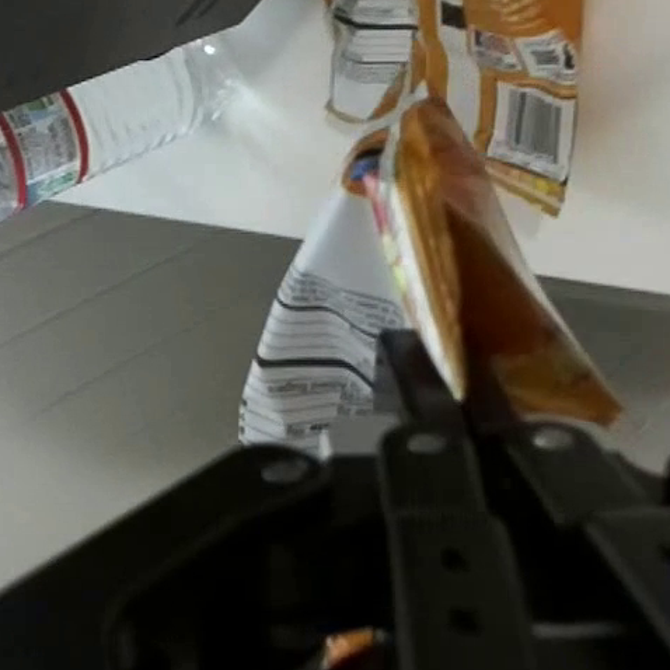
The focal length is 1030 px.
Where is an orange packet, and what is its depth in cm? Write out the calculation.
Pixel: (484, 316)
Edges: (409, 322), (522, 259)
Span in the image = sqrt((522 - 409)^2 + (322 - 259)^2) = 129 px
Real span ≈ 2.0 cm
Depth = focal length * real span / span in the image = 1030 * 2.0 / 129 = 16.0 cm
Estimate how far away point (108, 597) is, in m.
0.10
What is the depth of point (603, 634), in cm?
9.7
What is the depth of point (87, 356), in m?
1.12
